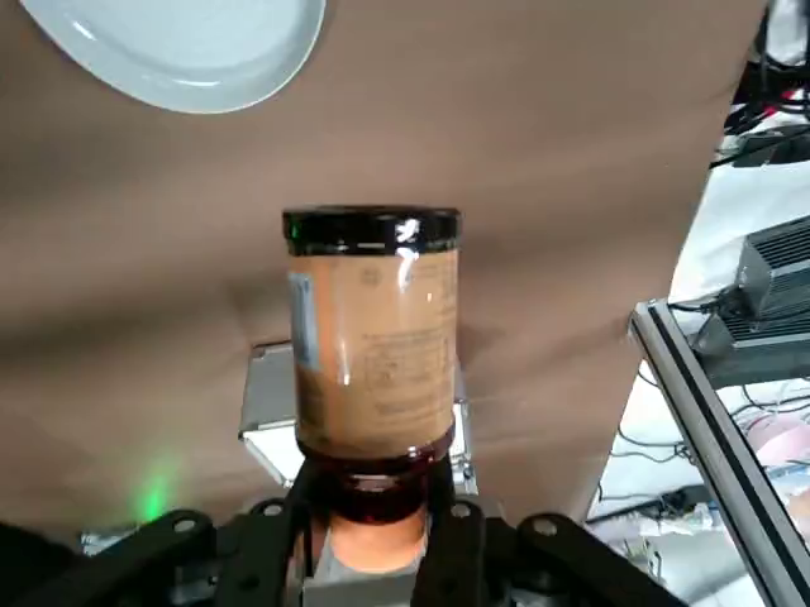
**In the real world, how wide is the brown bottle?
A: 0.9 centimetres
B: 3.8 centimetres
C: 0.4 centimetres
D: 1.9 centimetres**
B

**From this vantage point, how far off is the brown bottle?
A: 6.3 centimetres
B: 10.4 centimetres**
B

